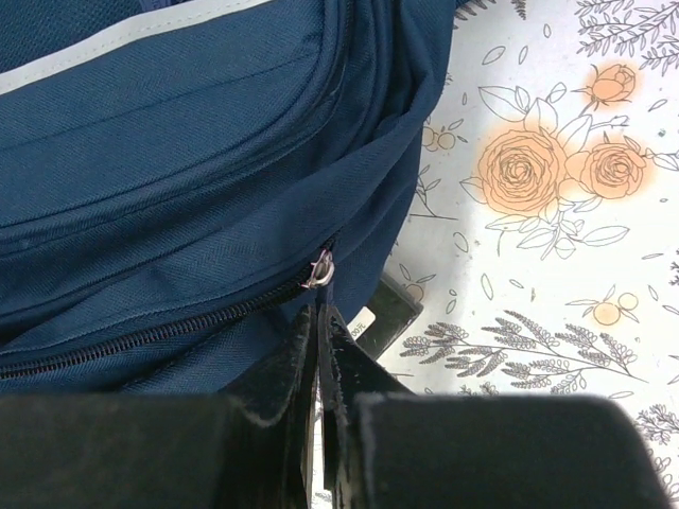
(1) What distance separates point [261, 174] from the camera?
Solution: Roughly 6.2 inches.
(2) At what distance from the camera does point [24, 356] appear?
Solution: The depth is 6.3 inches.
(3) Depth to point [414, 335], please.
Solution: About 9.0 inches from the camera.
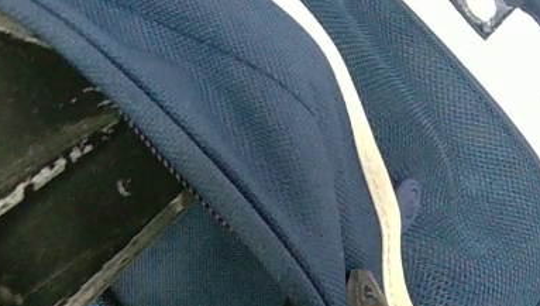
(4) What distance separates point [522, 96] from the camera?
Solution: Roughly 9.6 inches.
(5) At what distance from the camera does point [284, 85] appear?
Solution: The depth is 5.1 inches.
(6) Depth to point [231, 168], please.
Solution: About 4.5 inches from the camera.
